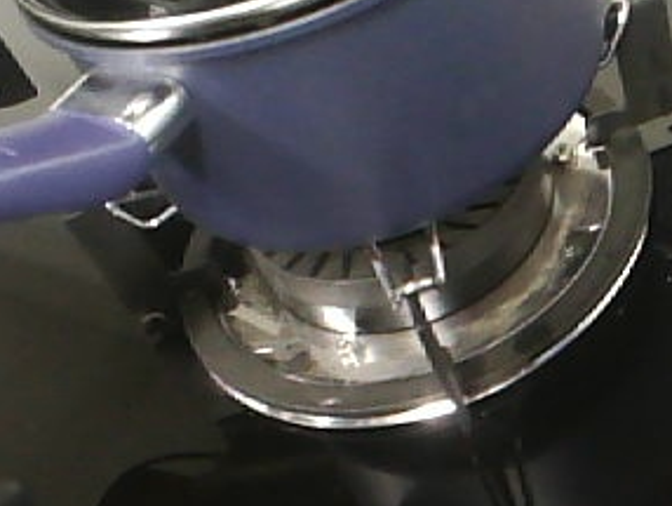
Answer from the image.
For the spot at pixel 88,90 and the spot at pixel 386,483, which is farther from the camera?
the spot at pixel 386,483
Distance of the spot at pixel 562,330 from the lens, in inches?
Around 14.2 in.
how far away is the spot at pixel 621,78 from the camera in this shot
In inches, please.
The depth is 15.5 in.
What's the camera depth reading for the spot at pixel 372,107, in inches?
It's 11.5 in away.
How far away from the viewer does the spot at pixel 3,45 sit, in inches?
The camera is 26.4 in from the spot at pixel 3,45.
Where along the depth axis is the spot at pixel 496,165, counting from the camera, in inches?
The camera is 12.4 in from the spot at pixel 496,165.
